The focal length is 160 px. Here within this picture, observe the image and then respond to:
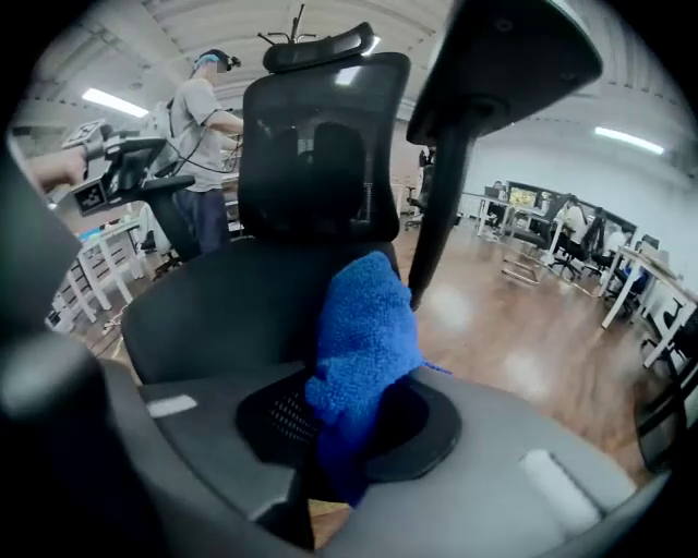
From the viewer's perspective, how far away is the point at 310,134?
0.326 metres

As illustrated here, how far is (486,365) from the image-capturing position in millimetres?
624

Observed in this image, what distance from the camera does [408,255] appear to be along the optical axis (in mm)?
1734

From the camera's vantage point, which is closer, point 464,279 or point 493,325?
point 493,325

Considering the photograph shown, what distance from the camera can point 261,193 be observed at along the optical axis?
0.399 m

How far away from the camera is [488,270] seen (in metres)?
1.465

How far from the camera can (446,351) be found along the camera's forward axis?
0.733 metres

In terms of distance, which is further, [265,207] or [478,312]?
[478,312]

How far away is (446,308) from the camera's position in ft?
3.332

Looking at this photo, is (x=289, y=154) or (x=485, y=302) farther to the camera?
(x=485, y=302)

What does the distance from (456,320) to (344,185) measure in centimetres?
99.9

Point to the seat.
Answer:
[219, 311]

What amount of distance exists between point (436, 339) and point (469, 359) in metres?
0.199

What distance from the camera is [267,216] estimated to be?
440mm

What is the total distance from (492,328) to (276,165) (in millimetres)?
1323

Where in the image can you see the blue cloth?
[362, 350]

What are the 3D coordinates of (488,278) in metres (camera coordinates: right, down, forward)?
(1.327, 0.011, 1.328)

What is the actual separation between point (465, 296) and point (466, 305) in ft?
0.385

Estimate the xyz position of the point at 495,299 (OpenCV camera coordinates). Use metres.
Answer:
(1.158, 0.176, 1.066)
